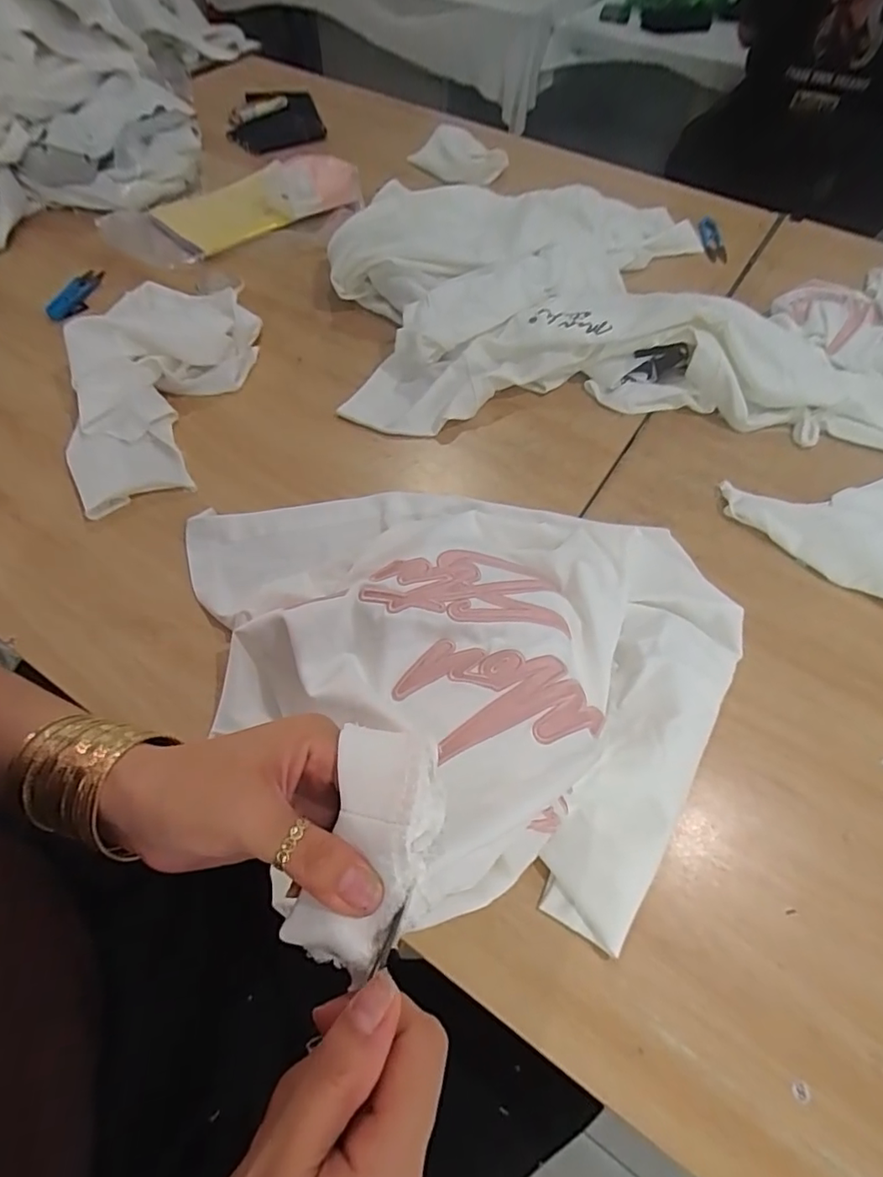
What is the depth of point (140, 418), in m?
0.546
